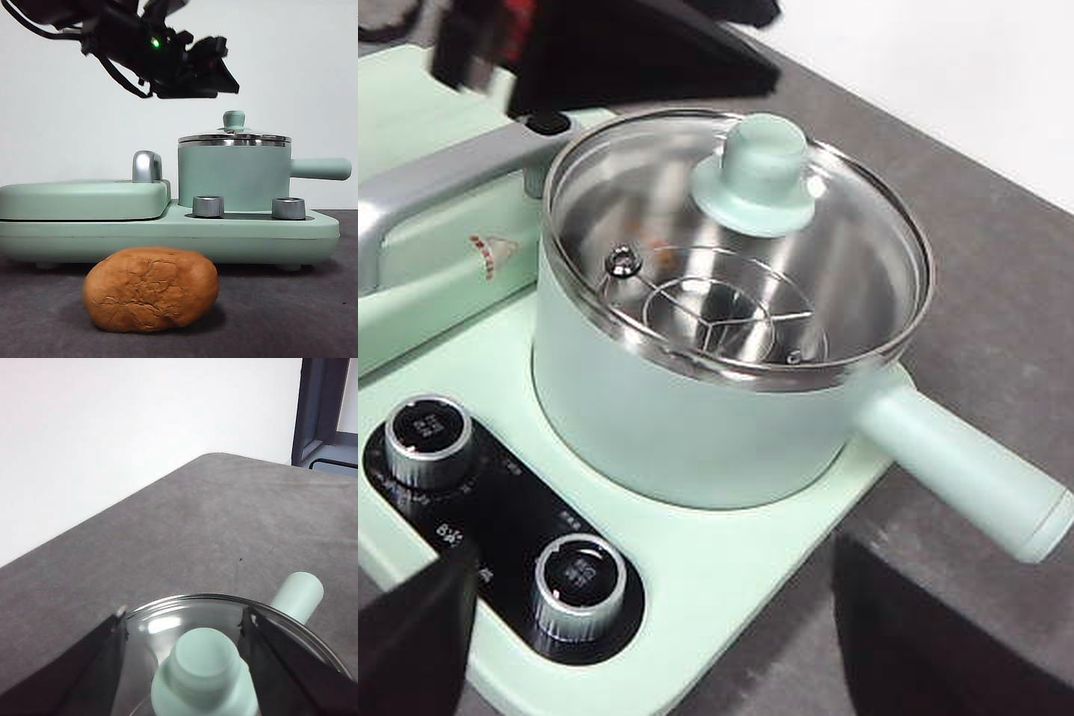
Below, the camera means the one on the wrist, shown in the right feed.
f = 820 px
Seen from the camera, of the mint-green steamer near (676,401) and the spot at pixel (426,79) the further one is the spot at pixel (426,79).
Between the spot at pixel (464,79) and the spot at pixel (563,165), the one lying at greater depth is the spot at pixel (563,165).
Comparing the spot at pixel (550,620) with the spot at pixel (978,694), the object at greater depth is the spot at pixel (550,620).
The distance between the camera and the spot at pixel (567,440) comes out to 13.6 in.
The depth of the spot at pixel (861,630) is 4.2 in.
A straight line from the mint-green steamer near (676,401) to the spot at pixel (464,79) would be 5.2 in long.
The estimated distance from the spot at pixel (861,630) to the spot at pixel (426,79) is 17.1 in.
